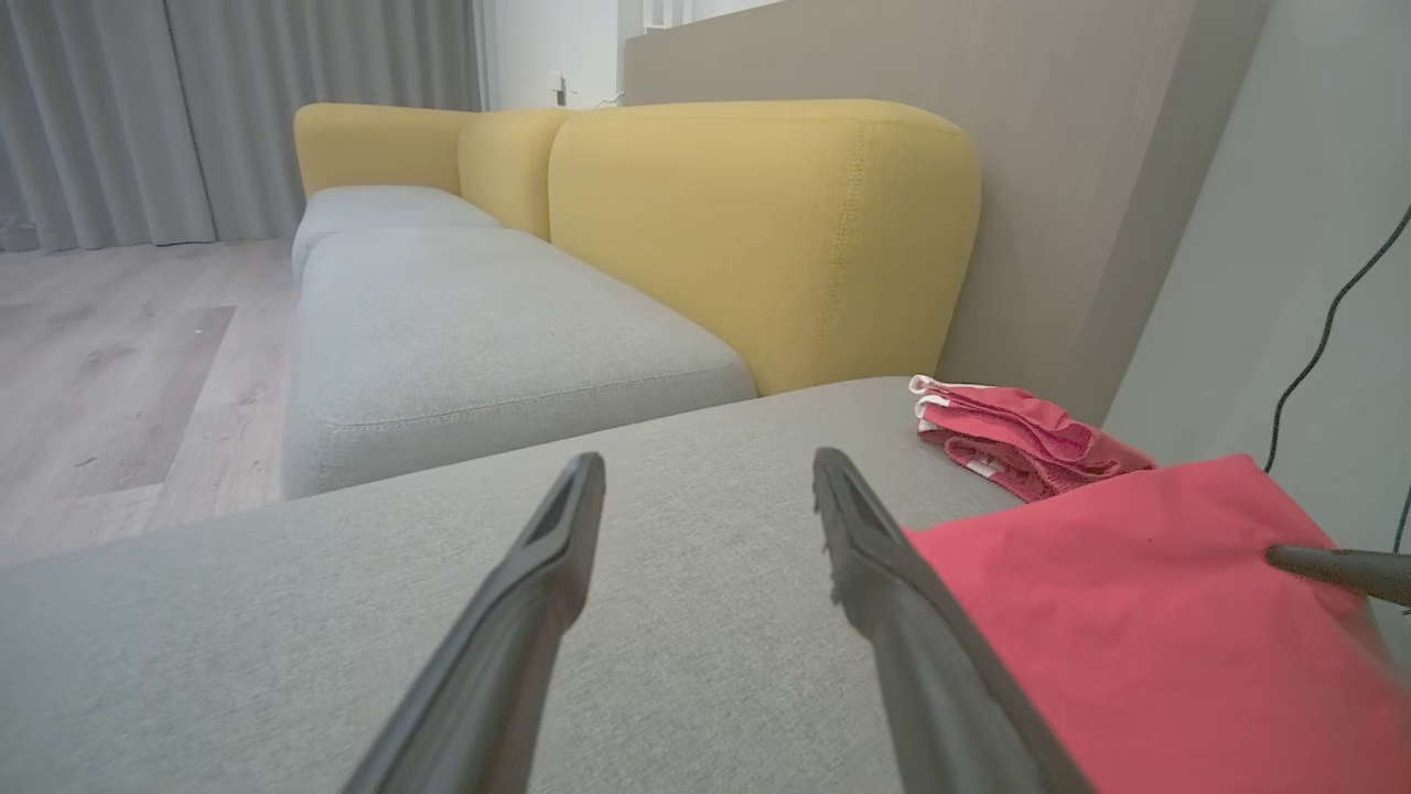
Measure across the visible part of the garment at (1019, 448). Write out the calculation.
Actual span ≈ 7.1 cm
Edges: (1000, 484), (1045, 402)
Apparent span = √((1045 − 1000)² + (484 − 402)²) = 94 px
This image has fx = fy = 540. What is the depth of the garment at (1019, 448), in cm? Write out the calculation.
Distance = focal length × actual span ÷ apparent span = 540 × 7.1 ÷ 94 = 40.8 cm
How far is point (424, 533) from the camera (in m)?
0.316
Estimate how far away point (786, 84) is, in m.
1.111
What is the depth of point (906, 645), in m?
0.068
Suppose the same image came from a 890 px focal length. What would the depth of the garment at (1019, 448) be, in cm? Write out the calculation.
Distance = focal length × actual span ÷ apparent span = 890 × 7.1 ÷ 94 = 67.2 cm
